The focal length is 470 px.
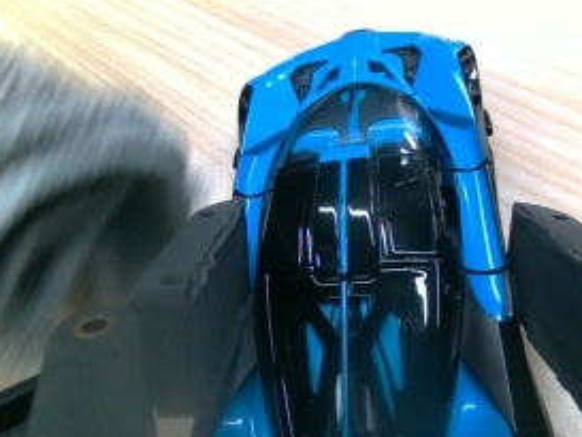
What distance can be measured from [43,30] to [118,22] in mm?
38

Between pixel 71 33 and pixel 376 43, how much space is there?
15.2 cm

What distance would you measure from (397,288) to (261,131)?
0.054 metres

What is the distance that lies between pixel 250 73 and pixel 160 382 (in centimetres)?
13.1

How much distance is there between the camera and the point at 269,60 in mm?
172

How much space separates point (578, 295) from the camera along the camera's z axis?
6.7 centimetres

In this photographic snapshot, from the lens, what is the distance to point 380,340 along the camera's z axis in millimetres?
73

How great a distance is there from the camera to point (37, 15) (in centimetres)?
22.6

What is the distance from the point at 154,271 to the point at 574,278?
0.063 meters

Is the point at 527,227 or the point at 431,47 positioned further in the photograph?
the point at 431,47

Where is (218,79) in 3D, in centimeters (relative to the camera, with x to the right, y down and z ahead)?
(-2.6, -5.2, 17.4)

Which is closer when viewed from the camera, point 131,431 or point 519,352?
point 131,431

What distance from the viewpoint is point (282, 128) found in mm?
110

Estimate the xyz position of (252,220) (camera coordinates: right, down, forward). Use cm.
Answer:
(-0.8, 0.0, 9.8)

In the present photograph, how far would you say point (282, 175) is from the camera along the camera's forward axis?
0.306 feet

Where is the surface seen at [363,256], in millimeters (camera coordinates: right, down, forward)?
(12, 6, 78)

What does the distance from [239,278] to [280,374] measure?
0.019m

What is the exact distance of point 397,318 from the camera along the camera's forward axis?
74mm

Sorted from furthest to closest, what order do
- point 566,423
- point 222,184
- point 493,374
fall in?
point 222,184 > point 566,423 > point 493,374

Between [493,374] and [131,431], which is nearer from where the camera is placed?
[131,431]

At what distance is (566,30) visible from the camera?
0.473ft

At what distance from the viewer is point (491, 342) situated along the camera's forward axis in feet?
0.238

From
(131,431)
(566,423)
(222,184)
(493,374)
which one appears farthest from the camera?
(222,184)
